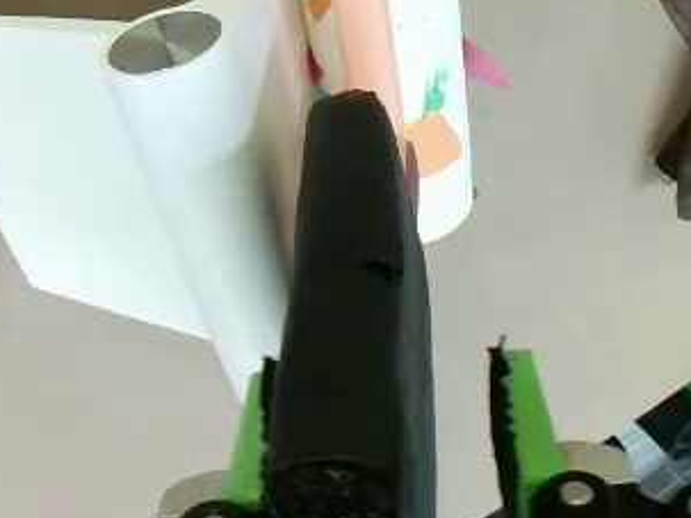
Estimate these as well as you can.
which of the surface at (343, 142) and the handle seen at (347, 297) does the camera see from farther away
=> surface at (343, 142)
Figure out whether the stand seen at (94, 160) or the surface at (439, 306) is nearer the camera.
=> stand seen at (94, 160)
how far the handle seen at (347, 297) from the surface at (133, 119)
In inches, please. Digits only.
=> 2.2
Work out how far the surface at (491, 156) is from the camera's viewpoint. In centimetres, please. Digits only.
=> 34.2
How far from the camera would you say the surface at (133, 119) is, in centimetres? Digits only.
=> 15.4
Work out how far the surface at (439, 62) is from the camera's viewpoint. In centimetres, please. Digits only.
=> 20.7
